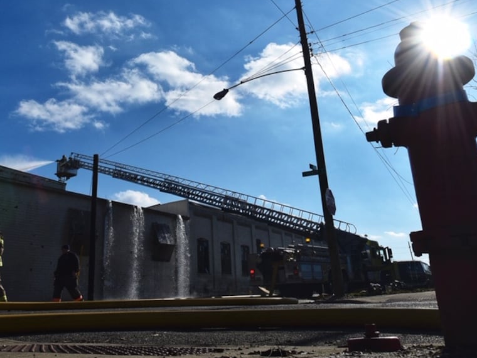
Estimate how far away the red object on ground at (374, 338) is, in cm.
268.0
